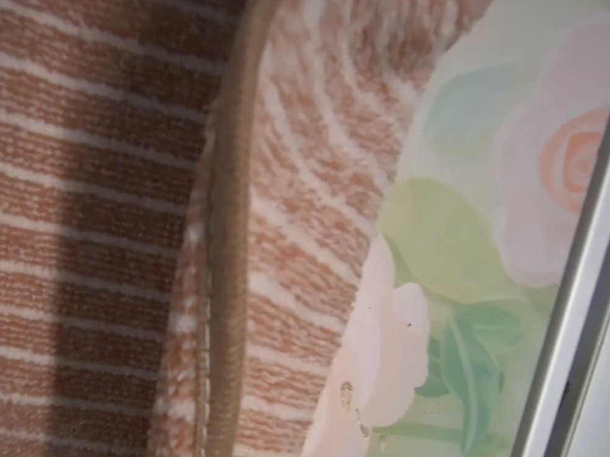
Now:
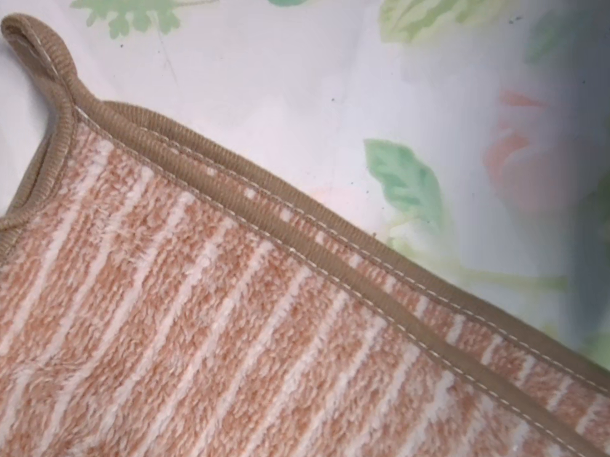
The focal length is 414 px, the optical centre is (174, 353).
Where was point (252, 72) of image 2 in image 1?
out of view
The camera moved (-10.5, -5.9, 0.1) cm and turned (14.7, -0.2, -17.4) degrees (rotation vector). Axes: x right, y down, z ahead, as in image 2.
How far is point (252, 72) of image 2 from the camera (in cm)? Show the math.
In image 1: out of view, so can't triangulate
Estimated depth ~ 13.5 cm
